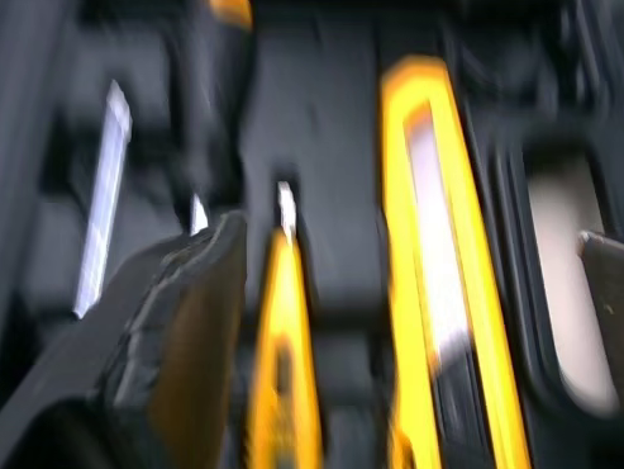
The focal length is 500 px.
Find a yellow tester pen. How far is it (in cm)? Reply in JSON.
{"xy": [460, 460], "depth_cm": 10.9}
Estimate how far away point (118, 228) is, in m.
0.130
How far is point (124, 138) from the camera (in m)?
0.139
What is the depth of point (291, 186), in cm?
13.9
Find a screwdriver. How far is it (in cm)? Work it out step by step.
Position in the image: (218, 61)
Edge pixels: (182, 96), (243, 101)
Size in the image = √((243 - 182)² + (101 - 96)²) = 61 px
Real size ≈ 1.7 cm
Depth = focal length × real size / size in the image = 500 × 1.7 / 61 = 13.9 cm
